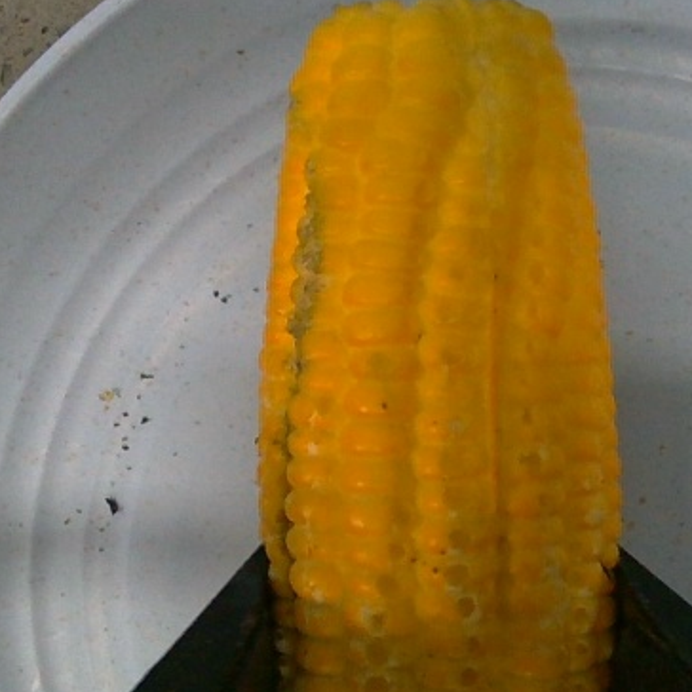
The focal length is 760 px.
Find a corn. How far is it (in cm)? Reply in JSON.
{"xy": [440, 461], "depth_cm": 7.8}
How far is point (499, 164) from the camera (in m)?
0.082
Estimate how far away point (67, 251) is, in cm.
11.9
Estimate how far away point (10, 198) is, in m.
0.111
